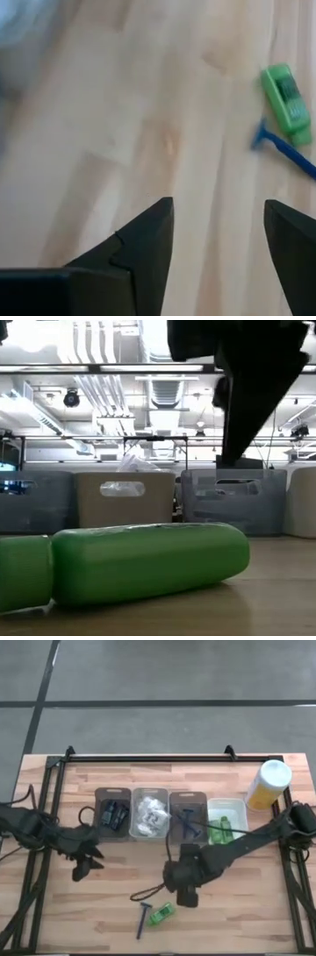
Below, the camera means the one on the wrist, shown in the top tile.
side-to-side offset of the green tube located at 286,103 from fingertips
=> 96 millimeters to the right
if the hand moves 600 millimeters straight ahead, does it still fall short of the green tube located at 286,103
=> no
